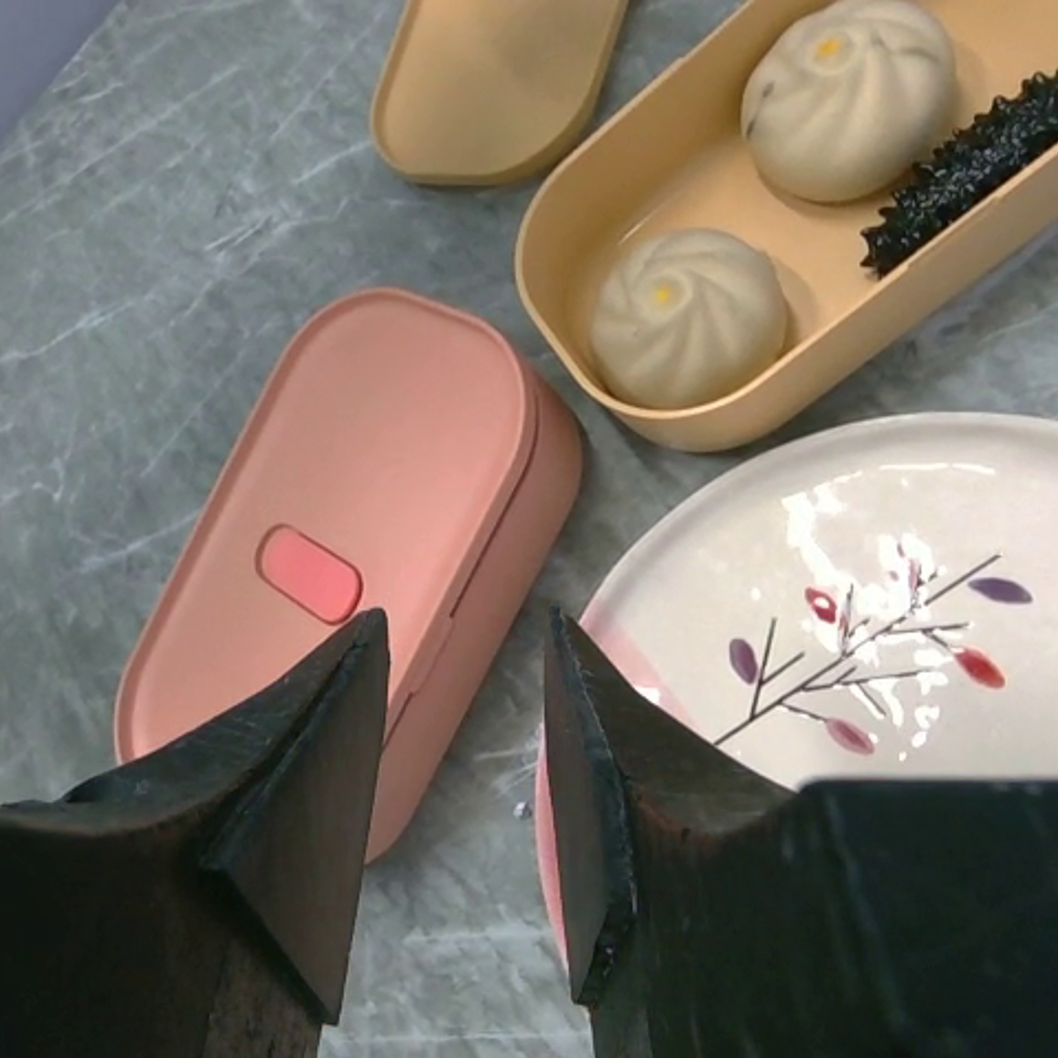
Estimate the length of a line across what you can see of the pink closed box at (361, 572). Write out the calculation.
True span ≈ 11.2 cm
Edges: (211, 495), (501, 644)
Span in pixels = sqrt((501 - 211)^2 + (644 - 495)^2) = 326 px
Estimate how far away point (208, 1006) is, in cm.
6.9
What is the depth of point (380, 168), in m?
0.37
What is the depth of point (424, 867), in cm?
28.6
